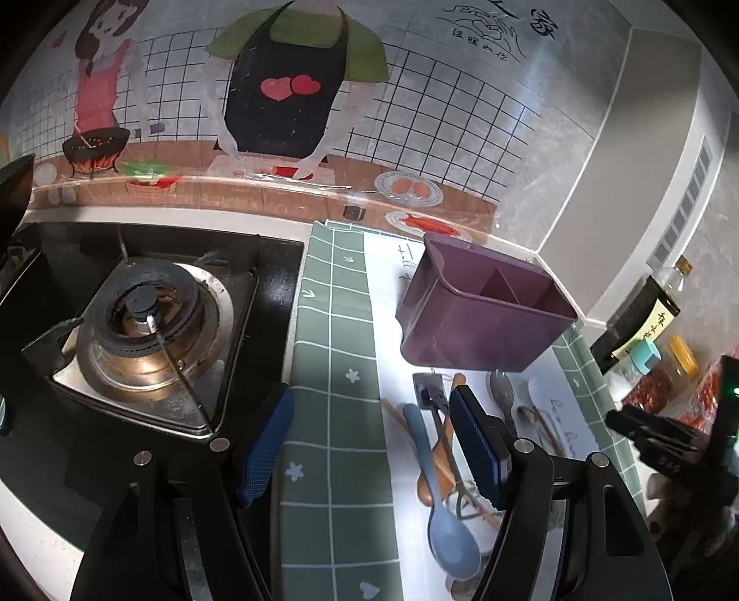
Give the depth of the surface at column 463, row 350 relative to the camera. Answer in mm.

278

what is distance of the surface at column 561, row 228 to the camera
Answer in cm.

46

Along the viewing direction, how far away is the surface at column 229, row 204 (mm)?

400

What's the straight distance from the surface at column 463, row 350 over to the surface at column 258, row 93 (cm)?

44

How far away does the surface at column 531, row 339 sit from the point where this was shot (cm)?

27

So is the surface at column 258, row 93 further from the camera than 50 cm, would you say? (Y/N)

N

